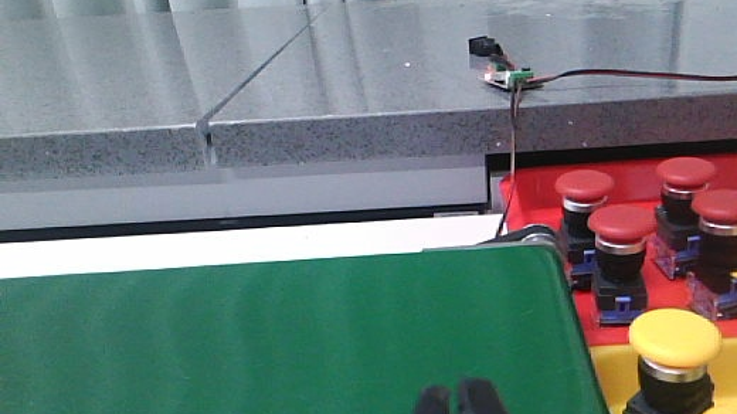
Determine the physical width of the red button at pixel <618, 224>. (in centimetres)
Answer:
4 cm
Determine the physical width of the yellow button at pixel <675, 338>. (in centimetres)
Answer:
4 cm
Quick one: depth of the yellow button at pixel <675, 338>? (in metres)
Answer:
0.29 m
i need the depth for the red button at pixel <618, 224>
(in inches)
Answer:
15 in
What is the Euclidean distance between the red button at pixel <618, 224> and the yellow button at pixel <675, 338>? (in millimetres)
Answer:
108 mm
